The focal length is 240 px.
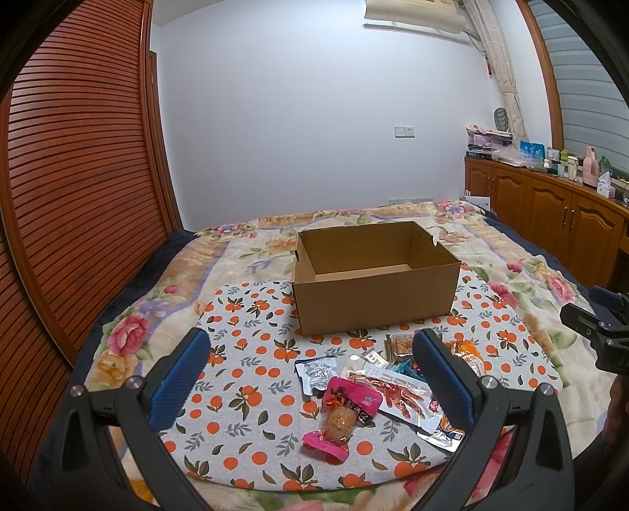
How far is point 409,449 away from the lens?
0.221 m

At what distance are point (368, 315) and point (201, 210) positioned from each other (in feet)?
6.265

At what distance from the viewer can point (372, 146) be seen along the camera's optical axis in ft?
5.642

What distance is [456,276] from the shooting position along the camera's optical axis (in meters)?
0.394

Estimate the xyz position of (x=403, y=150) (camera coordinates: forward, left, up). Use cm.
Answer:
(172.1, -74.5, 90.1)

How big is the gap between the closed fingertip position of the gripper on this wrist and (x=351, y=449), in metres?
0.239

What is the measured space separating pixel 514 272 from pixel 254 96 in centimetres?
193.7

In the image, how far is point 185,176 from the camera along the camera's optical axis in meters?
1.764

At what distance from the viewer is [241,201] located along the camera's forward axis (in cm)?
189.6

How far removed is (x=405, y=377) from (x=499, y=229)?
3.039 ft

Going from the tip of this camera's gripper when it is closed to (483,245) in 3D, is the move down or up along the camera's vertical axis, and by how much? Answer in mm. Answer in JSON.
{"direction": "up", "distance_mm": 93}

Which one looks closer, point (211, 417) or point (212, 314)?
point (211, 417)

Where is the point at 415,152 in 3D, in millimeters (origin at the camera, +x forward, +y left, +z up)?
(1726, -851, 896)

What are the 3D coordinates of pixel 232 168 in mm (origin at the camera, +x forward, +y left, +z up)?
(1770, 637, 741)

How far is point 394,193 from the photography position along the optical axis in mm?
1896

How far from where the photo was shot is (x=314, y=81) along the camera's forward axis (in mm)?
1478

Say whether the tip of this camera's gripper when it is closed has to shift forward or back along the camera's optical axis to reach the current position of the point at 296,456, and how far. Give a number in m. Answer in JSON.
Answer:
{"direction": "forward", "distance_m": 0.106}

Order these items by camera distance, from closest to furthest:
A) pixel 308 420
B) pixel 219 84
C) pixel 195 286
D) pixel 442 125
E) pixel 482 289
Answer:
pixel 308 420 < pixel 482 289 < pixel 195 286 < pixel 219 84 < pixel 442 125

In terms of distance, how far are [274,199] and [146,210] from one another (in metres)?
1.215

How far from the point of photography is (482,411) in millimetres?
50

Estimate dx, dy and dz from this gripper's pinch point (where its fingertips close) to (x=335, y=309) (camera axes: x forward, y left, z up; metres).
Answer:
(0.284, -0.040, -0.050)

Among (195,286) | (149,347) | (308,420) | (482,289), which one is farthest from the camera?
(195,286)

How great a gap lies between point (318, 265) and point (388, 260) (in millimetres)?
189

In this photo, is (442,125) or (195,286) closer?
(195,286)

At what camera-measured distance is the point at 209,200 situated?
1878 mm

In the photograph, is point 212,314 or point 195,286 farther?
point 195,286

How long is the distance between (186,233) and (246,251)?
1.087 ft
